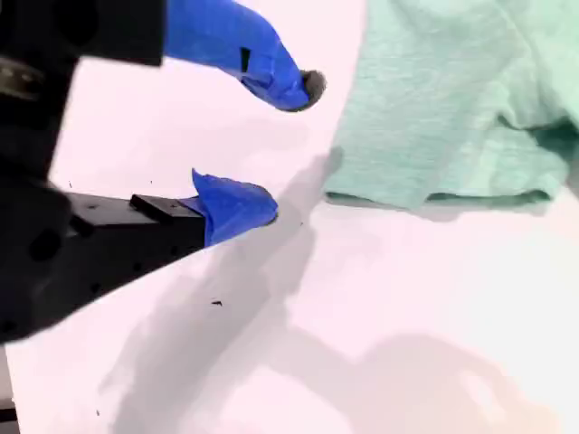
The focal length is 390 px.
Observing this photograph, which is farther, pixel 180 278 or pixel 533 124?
pixel 180 278

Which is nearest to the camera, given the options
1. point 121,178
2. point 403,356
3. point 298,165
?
point 403,356

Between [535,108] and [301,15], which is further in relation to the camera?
[301,15]

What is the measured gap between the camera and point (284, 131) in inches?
7.93

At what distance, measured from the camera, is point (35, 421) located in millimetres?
199

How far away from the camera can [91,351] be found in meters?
0.204

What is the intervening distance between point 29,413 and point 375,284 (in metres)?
0.196

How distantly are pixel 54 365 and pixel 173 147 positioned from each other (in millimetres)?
146

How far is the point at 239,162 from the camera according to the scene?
0.208 meters

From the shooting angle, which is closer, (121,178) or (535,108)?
(535,108)

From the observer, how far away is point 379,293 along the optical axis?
0.476ft

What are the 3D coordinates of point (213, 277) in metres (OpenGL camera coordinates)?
(-0.046, -0.036, -0.187)

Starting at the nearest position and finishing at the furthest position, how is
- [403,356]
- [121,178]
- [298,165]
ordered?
[403,356] < [298,165] < [121,178]

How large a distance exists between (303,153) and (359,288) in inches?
3.09

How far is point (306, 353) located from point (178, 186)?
5.15 inches

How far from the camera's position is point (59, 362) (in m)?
0.212

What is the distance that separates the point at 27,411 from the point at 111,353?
0.061 meters

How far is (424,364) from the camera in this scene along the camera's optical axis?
12.8 centimetres

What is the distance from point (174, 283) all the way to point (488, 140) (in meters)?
0.160

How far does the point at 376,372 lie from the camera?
134 millimetres

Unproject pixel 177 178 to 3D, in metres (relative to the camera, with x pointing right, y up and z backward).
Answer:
(-0.077, 0.020, -0.229)

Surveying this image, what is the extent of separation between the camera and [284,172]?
190 mm

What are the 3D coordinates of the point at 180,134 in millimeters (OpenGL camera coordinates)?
(-80, 52, -244)
